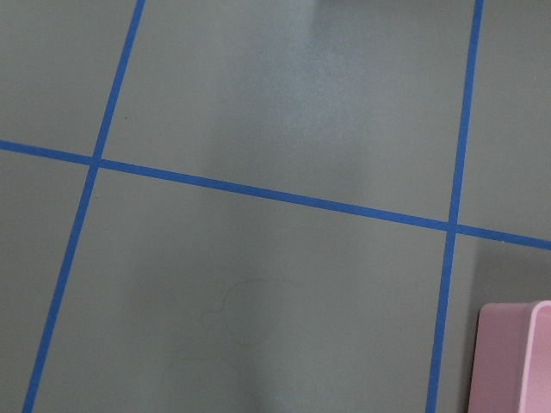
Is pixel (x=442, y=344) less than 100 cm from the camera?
yes
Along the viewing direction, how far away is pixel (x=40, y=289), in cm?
42.3
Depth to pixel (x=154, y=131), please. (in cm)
45.1
